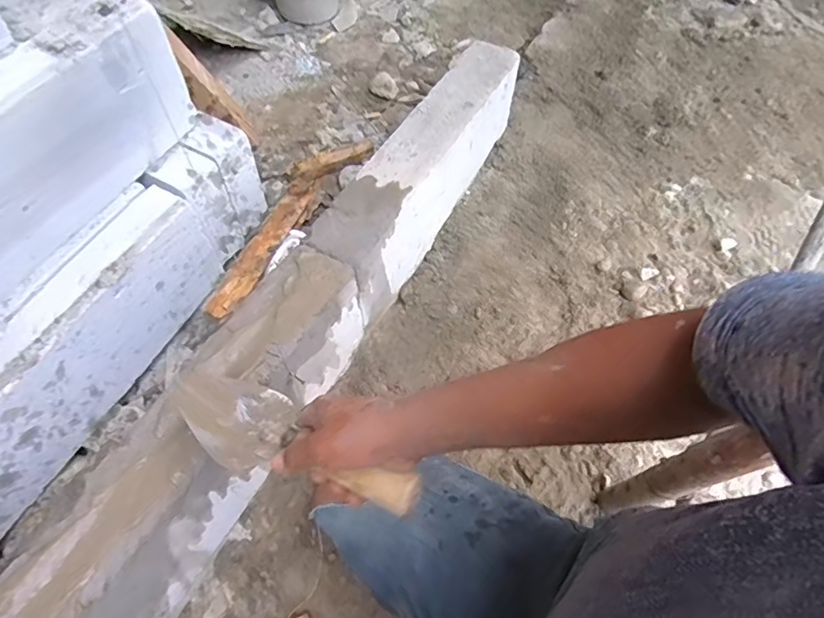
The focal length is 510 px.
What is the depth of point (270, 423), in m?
0.46
